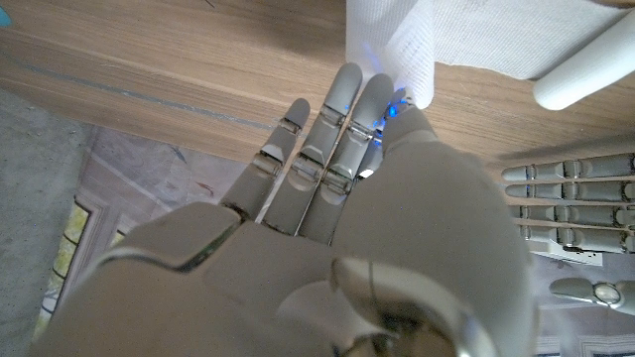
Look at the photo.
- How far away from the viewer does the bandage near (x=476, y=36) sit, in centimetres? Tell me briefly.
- The range from the camera to the bandage near (x=476, y=36) is 14.3 cm.
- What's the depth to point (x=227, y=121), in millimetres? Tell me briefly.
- Looking through the camera, point (x=227, y=121) is about 366 mm away.
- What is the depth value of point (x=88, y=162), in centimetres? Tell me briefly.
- Measured from the camera, point (x=88, y=162) is 58.7 cm away.
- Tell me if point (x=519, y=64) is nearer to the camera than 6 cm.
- Nope.
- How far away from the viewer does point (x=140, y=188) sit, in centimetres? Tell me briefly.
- Along the camera's viewing axis, point (x=140, y=188) is 57.3 cm out.
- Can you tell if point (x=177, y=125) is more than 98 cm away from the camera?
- Nope.
